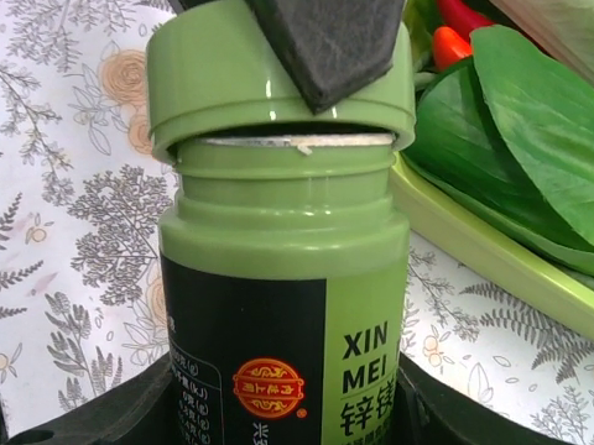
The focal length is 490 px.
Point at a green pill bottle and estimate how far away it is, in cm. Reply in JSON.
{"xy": [284, 236], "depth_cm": 7.6}
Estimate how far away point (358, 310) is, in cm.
8.3
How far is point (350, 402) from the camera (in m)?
0.089
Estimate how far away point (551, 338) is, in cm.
31.8
